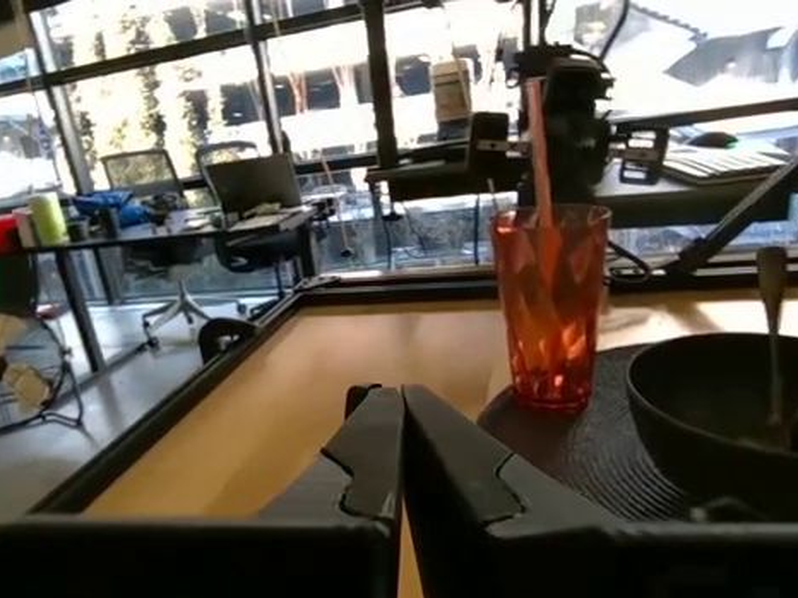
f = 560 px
The distance from the camera to the bowl at (696, 376) is 38.5 cm.
The real width of the orange cup at (548, 257) is roughly 7.3 cm.
